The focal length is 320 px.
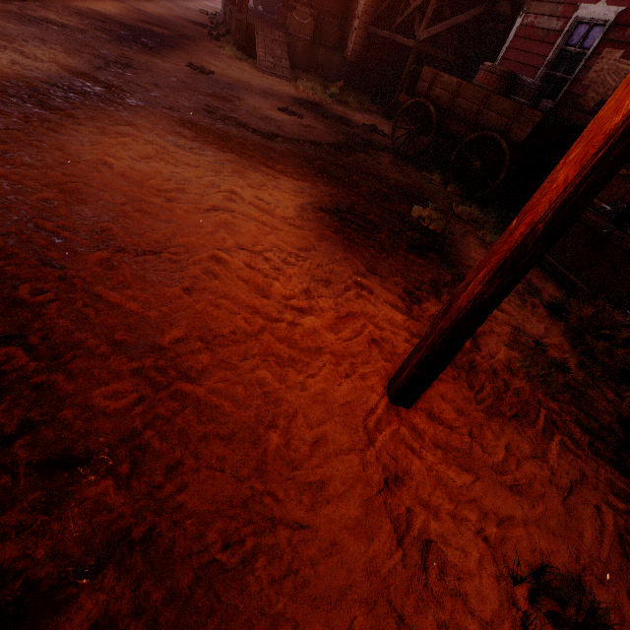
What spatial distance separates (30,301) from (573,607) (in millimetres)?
3561

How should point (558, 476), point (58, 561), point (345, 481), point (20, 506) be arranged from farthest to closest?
point (558, 476)
point (345, 481)
point (20, 506)
point (58, 561)

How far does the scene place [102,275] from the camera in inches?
92.3

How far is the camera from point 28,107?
3900 millimetres

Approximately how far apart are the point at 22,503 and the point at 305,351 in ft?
5.39

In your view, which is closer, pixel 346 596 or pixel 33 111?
pixel 346 596

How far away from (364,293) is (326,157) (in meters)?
3.86

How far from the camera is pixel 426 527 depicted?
5.56 ft

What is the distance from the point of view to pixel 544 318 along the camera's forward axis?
3746 millimetres

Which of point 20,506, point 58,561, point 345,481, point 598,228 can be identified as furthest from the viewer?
point 598,228

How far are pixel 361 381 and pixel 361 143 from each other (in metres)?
6.68

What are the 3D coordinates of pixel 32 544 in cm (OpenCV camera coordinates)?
(-112, 91, 125)

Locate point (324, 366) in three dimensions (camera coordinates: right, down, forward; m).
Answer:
(0.07, 0.37, 2.28)

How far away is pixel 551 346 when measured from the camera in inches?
131

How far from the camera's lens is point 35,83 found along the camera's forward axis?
178 inches

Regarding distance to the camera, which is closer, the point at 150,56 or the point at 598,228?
the point at 598,228

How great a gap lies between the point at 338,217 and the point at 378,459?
311 cm

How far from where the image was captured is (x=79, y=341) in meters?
1.92

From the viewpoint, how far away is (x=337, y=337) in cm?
253

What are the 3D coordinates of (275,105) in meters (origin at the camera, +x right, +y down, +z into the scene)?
(-0.95, -4.96, 7.47)

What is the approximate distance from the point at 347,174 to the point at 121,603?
5.67m

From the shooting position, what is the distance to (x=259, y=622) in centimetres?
128
